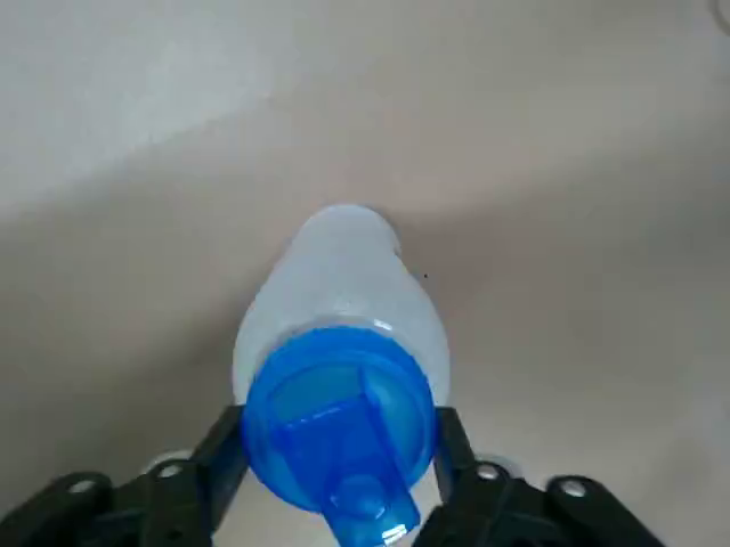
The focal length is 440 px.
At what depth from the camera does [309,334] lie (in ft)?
0.474

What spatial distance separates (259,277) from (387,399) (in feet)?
0.880

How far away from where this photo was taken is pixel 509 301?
0.396 m

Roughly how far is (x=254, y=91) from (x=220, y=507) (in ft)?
1.013

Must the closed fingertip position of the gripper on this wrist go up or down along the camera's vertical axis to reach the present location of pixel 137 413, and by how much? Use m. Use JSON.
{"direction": "down", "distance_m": 0.075}

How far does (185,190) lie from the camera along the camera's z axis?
0.361 metres

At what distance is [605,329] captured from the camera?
0.405 meters

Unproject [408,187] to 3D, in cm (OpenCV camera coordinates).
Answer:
(3.5, -7.6, 36.6)

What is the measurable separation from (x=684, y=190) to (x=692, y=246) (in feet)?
0.168

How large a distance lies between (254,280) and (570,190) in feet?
0.916

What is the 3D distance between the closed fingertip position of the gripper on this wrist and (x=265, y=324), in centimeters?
4.6

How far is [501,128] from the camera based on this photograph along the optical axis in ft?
1.166

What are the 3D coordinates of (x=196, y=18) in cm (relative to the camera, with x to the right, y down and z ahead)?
(-12.7, -19.5, 32.7)

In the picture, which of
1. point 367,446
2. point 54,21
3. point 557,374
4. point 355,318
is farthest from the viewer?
point 557,374

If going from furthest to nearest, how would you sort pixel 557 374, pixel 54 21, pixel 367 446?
1. pixel 557 374
2. pixel 54 21
3. pixel 367 446

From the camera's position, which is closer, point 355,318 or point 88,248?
point 355,318

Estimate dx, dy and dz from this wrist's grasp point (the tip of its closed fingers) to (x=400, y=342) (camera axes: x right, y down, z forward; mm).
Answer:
(20, -28, 3)

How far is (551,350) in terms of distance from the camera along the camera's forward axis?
0.409 metres

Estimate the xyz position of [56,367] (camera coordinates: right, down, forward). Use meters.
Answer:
(-0.283, 0.080, 0.400)

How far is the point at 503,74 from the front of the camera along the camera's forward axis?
344 mm

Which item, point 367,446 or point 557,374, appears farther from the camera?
point 557,374

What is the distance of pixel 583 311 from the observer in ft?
1.312

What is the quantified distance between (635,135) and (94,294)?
0.477 m

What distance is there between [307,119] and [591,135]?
23.1 cm

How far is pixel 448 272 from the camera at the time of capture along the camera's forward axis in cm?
38.7

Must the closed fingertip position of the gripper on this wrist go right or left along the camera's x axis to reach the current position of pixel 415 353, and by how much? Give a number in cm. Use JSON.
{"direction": "right", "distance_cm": 2.6}

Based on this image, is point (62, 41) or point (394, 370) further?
point (62, 41)
